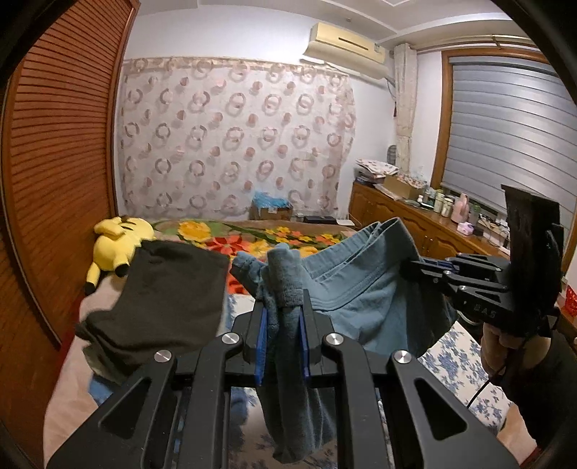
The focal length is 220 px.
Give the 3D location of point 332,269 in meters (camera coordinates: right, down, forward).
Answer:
(0.040, 0.021, 0.176)

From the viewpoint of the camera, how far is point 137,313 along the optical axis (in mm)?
184

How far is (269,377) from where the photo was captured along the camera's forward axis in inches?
4.08

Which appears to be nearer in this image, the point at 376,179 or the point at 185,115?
the point at 185,115

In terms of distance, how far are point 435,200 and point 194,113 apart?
2326 millimetres

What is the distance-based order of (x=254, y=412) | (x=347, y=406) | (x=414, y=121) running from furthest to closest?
(x=414, y=121) → (x=254, y=412) → (x=347, y=406)

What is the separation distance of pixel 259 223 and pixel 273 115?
3.651 feet

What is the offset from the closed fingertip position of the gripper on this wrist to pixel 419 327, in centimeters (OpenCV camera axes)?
(12.7, 4.3, 3.8)

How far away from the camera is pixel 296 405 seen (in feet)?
0.304

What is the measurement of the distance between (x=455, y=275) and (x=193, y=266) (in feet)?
1.001

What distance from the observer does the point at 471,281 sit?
0.131 metres

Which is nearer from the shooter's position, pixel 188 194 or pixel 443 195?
pixel 443 195

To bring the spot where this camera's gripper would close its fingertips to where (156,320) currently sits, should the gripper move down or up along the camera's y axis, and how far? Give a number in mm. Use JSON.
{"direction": "down", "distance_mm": 43}

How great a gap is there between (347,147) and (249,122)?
1.046m

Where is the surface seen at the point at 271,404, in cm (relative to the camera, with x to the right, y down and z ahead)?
(-0.7, 9.1, 10.3)

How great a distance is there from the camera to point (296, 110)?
1877mm

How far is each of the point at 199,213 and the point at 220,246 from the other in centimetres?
107.9

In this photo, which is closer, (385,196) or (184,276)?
(184,276)

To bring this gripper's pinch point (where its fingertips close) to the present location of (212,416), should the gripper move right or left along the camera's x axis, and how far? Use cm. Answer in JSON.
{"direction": "left", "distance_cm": 1.8}

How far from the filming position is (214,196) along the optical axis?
6.719 ft

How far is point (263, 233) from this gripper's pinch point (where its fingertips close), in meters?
1.268

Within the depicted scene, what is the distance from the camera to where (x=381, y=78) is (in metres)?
1.792

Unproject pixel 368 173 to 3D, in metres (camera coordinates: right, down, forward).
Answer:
(0.894, -0.720, 2.122)

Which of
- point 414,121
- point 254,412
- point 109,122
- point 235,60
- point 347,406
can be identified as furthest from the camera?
point 414,121

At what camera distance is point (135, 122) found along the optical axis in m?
1.510

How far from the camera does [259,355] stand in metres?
0.072

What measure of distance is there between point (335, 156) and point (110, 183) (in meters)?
2.018
